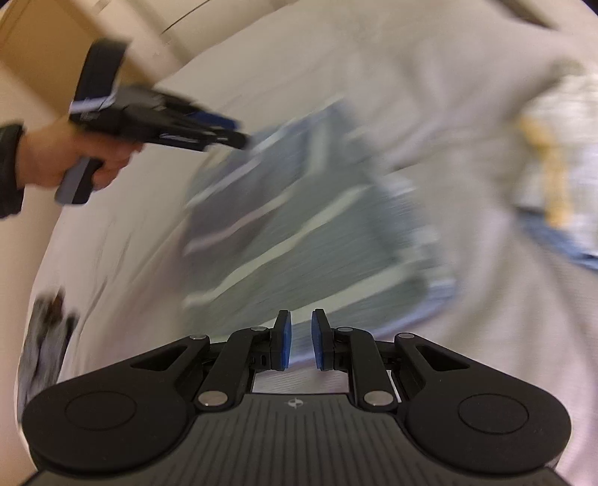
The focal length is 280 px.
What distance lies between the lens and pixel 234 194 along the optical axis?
330 millimetres

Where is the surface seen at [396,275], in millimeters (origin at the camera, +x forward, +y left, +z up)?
(187, -72, -15)

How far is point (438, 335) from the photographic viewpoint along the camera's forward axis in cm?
15.4

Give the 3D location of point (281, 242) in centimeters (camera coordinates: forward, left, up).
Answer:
(25.4, 1.1, 1.0)

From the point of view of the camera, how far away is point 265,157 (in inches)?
13.12

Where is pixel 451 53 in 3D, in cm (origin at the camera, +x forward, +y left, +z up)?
(23.1, -19.2, 24.4)

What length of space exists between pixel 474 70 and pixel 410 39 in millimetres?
114

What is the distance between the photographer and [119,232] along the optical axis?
46.0 cm

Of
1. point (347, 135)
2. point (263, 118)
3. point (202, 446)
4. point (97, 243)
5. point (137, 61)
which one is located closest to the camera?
point (202, 446)

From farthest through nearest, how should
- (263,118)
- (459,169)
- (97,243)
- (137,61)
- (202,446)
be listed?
(137,61) → (97,243) → (263,118) → (459,169) → (202,446)

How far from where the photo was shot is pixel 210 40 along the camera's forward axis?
140.4 cm

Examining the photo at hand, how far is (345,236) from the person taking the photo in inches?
8.76

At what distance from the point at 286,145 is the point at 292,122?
4.4cm

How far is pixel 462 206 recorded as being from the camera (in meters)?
0.189

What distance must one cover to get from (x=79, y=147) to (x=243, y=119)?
0.288 m

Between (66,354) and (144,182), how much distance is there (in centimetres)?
40.0

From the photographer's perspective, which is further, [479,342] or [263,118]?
[263,118]

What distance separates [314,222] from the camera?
0.808 feet

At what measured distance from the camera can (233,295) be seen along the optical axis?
25.2cm

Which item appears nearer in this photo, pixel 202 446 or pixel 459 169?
pixel 202 446

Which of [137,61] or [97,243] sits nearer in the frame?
[97,243]

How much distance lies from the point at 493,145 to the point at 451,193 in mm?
85

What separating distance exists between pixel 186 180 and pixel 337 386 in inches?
14.70
